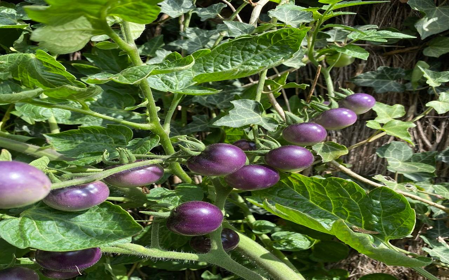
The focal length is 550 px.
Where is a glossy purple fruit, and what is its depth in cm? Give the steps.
Location: (68, 259)
Endpoints: (36, 261), (100, 258)
Span in pixels = sqrt((100 - 36)**2 + (261 - 258)**2) = 64 px
True span ~ 3.0 cm
Depth = focal length * true span / span in pixels = 550 * 3.0 / 64 = 25.8 cm
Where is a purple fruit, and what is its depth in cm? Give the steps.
Location: (78, 196)
Endpoints: (44, 202), (108, 191)
Span in pixels = sqrt((108 - 44)**2 + (202 - 191)**2) = 65 px
True span ~ 2.8 cm
Depth = focal length * true span / span in pixels = 550 * 2.8 / 65 = 23.7 cm
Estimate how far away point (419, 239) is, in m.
0.37
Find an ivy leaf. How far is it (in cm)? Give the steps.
Location: (247, 115)
Endpoints: (214, 122), (277, 121)
Span in pixels = sqrt((277 - 214)**2 + (122 - 121)**2) = 63 px
True span ~ 3.7 cm
Depth = focal length * true span / span in pixels = 550 * 3.7 / 63 = 32.3 cm
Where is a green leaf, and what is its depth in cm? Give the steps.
Location: (344, 212)
Endpoints: (253, 191), (430, 260)
Span in pixels = sqrt((430 - 253)**2 + (260 - 191)**2) = 190 px
True span ~ 9.9 cm
Depth = focal length * true span / span in pixels = 550 * 9.9 / 190 = 28.7 cm
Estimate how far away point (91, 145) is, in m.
0.29
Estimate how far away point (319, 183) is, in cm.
29.0
